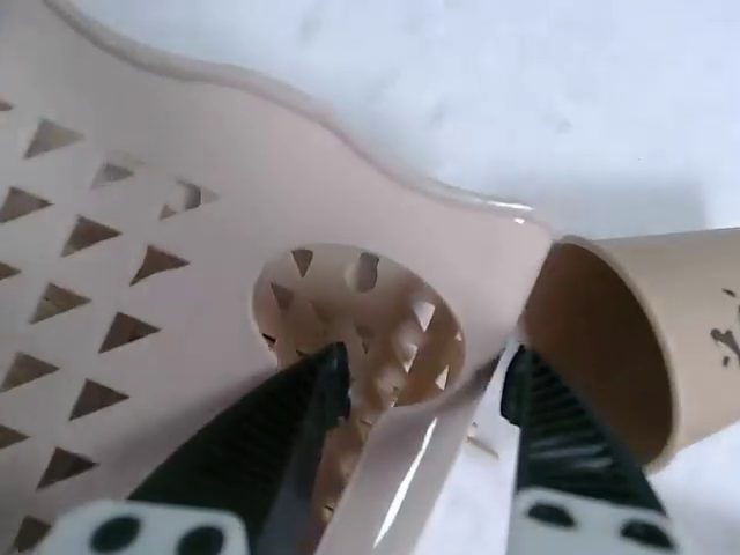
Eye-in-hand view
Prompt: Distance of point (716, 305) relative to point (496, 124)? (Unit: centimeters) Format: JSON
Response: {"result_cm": 10.1}

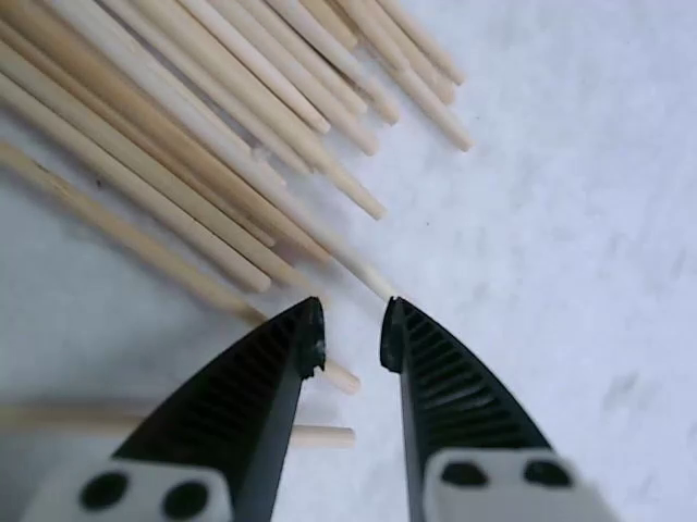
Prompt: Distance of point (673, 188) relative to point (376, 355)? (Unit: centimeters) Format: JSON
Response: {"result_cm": 14.4}

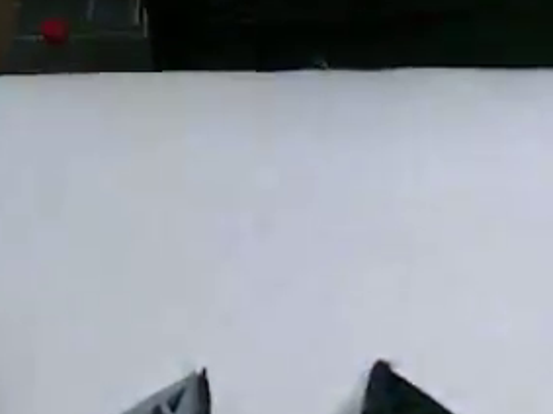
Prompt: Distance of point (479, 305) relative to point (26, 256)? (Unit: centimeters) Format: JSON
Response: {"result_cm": 16.5}

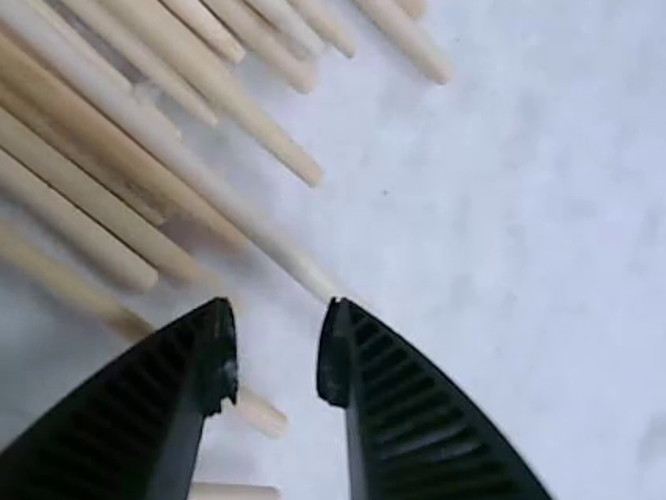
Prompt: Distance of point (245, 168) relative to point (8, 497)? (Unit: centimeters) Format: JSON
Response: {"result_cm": 8.6}

